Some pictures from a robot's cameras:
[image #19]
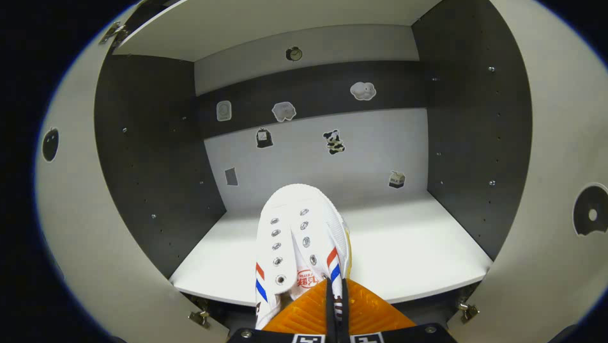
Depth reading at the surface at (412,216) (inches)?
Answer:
14 in
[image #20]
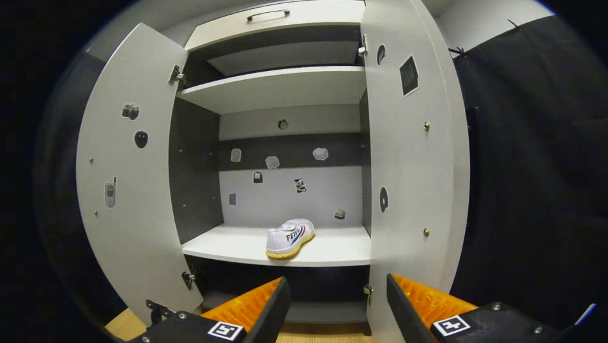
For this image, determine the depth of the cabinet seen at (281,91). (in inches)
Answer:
21 in
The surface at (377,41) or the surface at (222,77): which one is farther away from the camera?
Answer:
The surface at (222,77)
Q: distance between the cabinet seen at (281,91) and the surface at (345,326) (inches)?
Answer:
32 in
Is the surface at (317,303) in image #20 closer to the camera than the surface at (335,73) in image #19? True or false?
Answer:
False
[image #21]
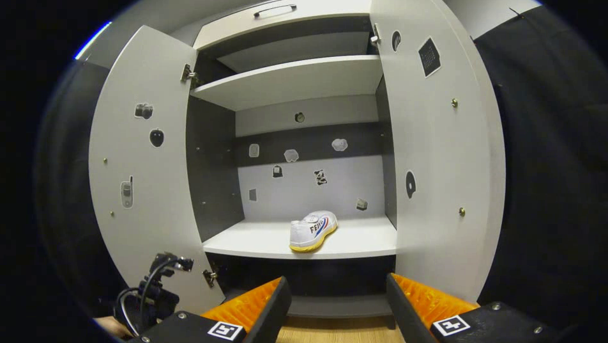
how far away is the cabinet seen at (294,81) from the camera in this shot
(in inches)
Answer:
20 in
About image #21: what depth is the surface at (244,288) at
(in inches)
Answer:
20 in
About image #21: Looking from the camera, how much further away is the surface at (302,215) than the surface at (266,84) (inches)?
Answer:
7 in
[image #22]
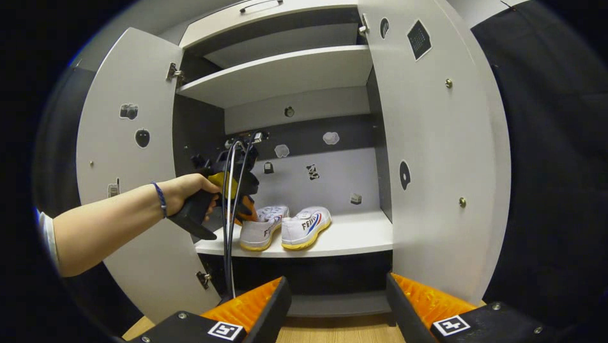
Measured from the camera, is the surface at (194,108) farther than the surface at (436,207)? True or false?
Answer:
True
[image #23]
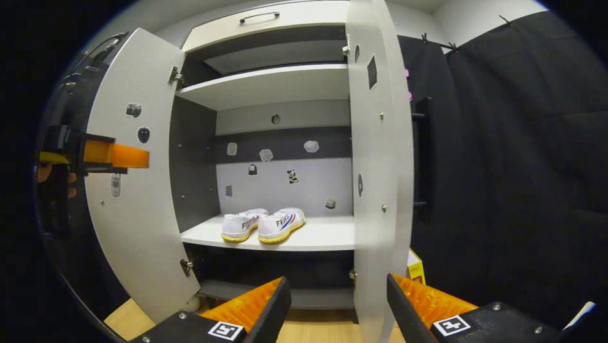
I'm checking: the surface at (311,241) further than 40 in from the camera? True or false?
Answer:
False
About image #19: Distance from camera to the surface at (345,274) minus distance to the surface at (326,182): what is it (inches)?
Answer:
-13 in
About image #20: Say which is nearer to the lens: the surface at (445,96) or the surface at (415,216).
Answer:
The surface at (445,96)
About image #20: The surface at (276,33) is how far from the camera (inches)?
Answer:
17 in
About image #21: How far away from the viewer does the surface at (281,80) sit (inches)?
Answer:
20 in
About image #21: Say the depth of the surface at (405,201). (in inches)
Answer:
12 in
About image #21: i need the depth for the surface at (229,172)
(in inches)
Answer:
27 in
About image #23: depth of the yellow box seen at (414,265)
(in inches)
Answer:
16 in
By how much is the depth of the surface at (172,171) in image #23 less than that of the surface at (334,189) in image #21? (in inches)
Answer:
7 in
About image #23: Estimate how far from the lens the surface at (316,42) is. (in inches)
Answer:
21 in
